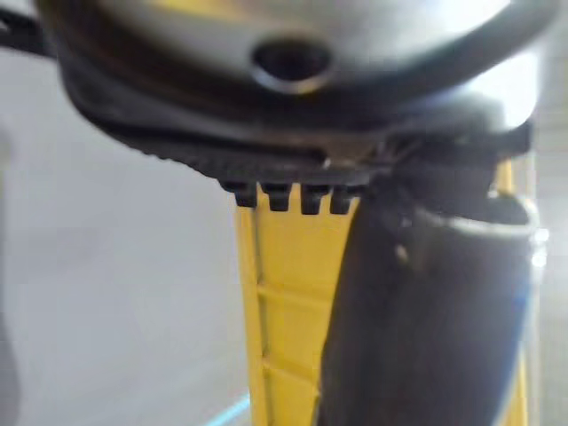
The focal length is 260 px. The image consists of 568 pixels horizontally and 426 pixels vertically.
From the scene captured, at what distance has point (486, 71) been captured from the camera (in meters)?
0.042

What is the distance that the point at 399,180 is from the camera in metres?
0.053

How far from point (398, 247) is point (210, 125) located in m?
0.042

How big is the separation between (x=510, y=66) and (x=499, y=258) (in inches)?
1.23

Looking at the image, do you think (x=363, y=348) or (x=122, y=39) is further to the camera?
(x=363, y=348)

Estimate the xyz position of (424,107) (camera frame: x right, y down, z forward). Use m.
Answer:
(0.024, -0.022, 0.050)

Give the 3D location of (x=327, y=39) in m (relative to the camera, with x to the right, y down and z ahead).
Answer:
(0.005, -0.031, 0.043)

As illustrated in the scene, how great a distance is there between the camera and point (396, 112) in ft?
0.160

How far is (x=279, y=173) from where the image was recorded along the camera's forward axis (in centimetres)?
6.2

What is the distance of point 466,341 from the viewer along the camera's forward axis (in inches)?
1.96

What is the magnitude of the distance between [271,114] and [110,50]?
0.081 feet

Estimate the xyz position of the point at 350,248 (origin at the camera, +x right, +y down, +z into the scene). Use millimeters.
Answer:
(13, 5, 62)

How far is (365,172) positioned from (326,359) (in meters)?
0.050

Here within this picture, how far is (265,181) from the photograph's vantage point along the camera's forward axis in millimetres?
74

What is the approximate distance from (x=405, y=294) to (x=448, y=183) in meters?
0.023

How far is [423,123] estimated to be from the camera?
0.164 ft

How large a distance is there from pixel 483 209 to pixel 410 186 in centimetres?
1.3

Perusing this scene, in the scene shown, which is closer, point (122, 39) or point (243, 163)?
point (122, 39)

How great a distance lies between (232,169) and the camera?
64mm

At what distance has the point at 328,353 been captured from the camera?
7.0 cm
